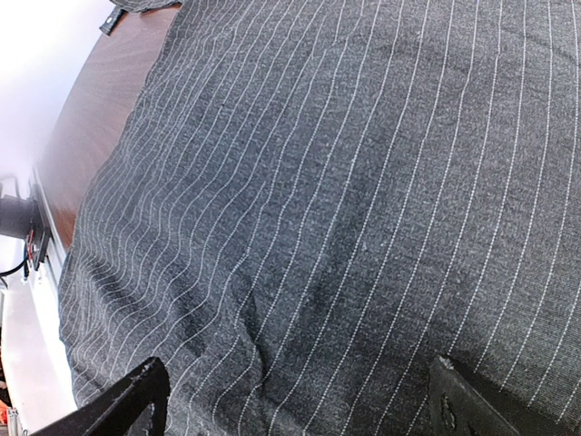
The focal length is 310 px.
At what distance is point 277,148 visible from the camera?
0.138 m

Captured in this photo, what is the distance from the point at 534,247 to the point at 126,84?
36.0cm

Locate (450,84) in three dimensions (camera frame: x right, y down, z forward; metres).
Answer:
(0.061, -0.052, 0.103)

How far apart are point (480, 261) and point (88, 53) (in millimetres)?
669

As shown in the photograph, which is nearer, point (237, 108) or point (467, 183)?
point (467, 183)

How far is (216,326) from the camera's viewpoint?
0.417 ft

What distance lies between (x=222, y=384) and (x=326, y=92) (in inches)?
5.38

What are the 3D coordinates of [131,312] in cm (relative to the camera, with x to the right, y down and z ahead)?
(-9.8, 5.8, 16.0)

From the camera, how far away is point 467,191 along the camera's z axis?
9.3cm

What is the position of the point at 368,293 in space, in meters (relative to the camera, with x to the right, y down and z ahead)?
(0.025, 0.027, 0.103)

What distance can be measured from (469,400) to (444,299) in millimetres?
34

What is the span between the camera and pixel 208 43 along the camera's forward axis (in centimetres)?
19.8

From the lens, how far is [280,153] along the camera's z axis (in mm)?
136

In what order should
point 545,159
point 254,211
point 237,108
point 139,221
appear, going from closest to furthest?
1. point 545,159
2. point 254,211
3. point 237,108
4. point 139,221

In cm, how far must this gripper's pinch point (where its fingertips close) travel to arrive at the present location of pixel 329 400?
1.7

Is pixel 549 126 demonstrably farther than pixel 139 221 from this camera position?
No

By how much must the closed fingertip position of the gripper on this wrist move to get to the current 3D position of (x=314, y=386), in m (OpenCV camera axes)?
(0.006, 0.008, 0.009)

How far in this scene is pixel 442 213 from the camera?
0.313 ft

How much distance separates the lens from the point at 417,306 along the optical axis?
0.306 ft

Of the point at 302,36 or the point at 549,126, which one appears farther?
the point at 302,36

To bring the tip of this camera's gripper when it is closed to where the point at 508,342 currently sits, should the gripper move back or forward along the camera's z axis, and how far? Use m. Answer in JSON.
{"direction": "back", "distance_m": 0.018}

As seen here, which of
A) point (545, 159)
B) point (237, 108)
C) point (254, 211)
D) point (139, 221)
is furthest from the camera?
point (139, 221)

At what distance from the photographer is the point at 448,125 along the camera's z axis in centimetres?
10.1

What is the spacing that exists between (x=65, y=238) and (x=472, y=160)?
37.5 cm

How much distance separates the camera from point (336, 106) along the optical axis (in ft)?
0.415

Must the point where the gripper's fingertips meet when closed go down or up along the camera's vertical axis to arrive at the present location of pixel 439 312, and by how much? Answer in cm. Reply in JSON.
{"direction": "up", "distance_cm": 2.3}

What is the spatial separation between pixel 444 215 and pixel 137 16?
46.9 cm
